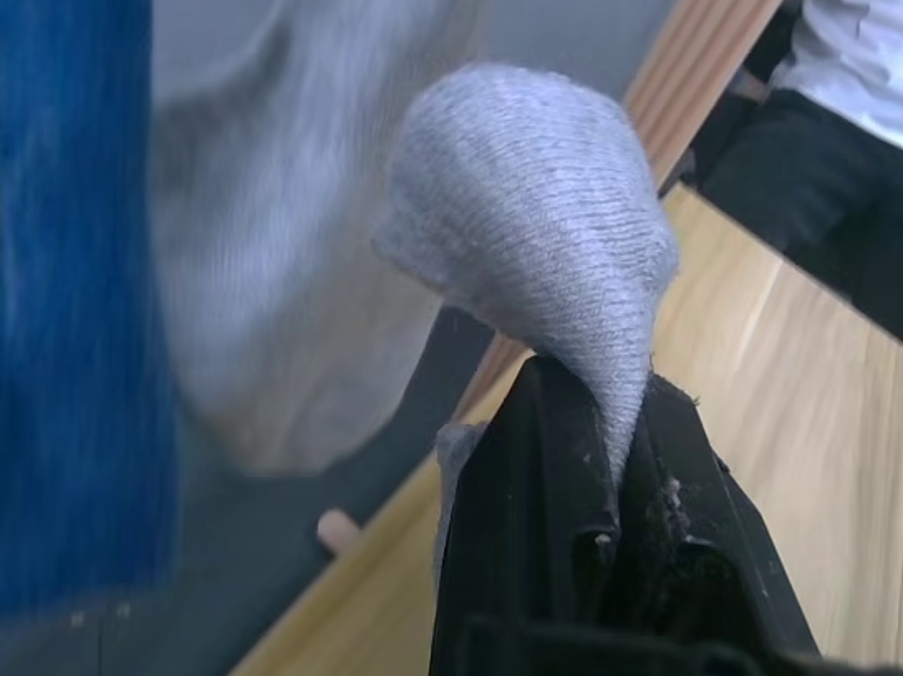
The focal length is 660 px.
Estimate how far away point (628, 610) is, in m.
0.065
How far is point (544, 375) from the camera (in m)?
0.072
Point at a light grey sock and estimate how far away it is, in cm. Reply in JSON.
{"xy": [532, 231], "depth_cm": 7.2}
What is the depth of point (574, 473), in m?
0.065
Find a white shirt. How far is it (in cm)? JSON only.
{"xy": [895, 47], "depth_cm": 95.7}
